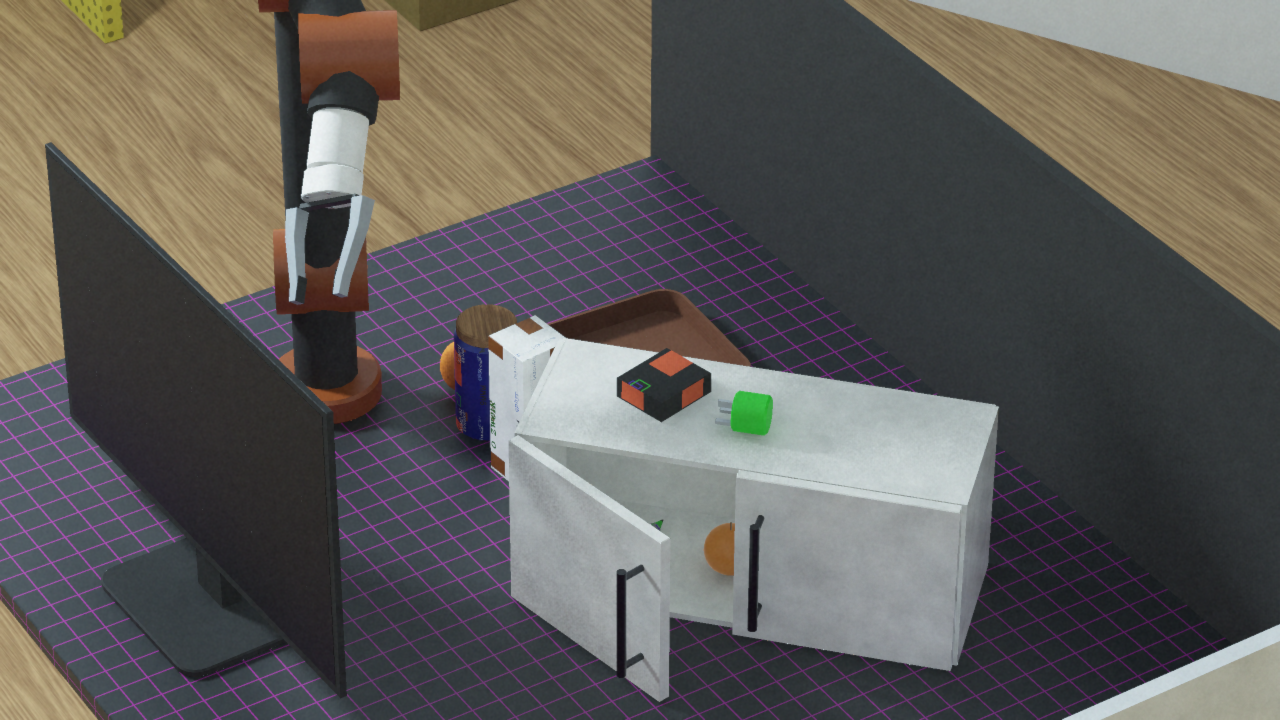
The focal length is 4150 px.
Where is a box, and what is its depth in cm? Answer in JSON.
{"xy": [664, 384], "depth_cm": 460.0}
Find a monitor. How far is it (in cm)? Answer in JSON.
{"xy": [198, 448], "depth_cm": 453.2}
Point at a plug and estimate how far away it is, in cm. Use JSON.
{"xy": [747, 412], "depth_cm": 454.5}
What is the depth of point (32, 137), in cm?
719.9
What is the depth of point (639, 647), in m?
4.528
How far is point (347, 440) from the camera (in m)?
4.933
